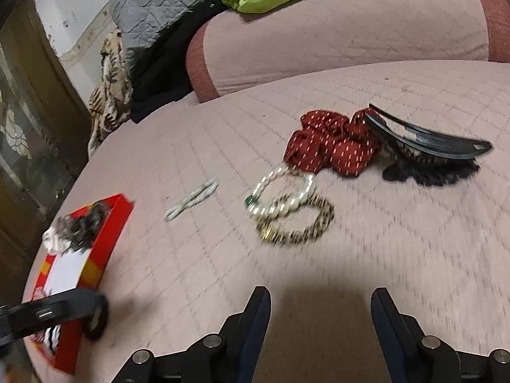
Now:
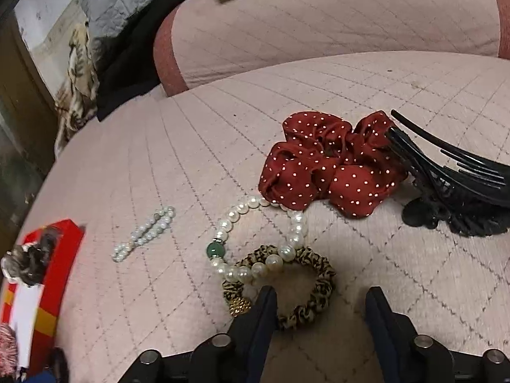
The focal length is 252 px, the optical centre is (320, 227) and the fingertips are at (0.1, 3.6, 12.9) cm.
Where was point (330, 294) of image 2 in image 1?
[330, 220]
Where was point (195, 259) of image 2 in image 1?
[235, 210]
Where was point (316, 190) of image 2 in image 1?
[322, 159]
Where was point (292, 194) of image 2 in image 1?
[306, 161]
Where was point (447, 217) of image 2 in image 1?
[414, 173]
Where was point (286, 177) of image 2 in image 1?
[302, 150]
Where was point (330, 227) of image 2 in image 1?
[332, 184]
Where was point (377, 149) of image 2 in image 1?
[363, 132]
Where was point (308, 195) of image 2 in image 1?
[316, 162]
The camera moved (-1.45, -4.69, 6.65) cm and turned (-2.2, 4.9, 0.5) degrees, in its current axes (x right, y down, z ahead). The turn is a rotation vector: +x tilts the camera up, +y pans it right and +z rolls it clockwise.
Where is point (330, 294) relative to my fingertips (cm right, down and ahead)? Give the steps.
Same point in image 1: (330, 220)
Lens distortion: small
With the camera's turn undone = (330, 220) rotated by (2.2, -4.9, -0.5) degrees = (308, 210)
Shift in y = 210 - 294 = -84 px
Pixels from centre = 210 - 227 = -17 px
Depth = (focal length × move down - pixels from centre × move ahead) / shift = (252 × (-4.69) - (-17) × 6.65) / (-84) = (-1181.88 - (-113.05)) / (-84) = -1068.83 / (-84) = 12.7 cm
Right of the camera ≈ 0.6 cm
Down from the camera ≈ 3.5 cm
Offset = (right, down, depth) - fingertips = (0.6, 3.5, 12.7) - (0.1, 3.6, 12.9) = (0.5, -0.1, -0.2) cm
Between the fingers? yes
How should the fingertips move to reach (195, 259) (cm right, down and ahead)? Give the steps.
Same point in image 1: (235, 210)
Lens distortion: noticeable, but triangulation still works here
With the camera's turn undone = (235, 210) rotated by (2.2, -4.9, -0.5) degrees = (210, 200)
Shift in y = 200 - 259 = -59 px
Pixels from centre = 200 - 227 = -27 px
Depth = (focal length × move down - pixels from centre × move ahead) / shift = (252 × (-4.69) - (-27) × 6.65) / (-59) = (-1181.88 - (-179.55)) / (-59) = -1002.33 / (-59) = 17.0 cm
Right of the camera ≈ -9.3 cm
Down from the camera ≈ 2.4 cm
Offset = (right, down, depth) - fingertips = (-9.3, 2.4, 17.0) - (0.1, 3.6, 12.9) = (-9.4, -1.2, 4.1) cm
Between the fingers? no
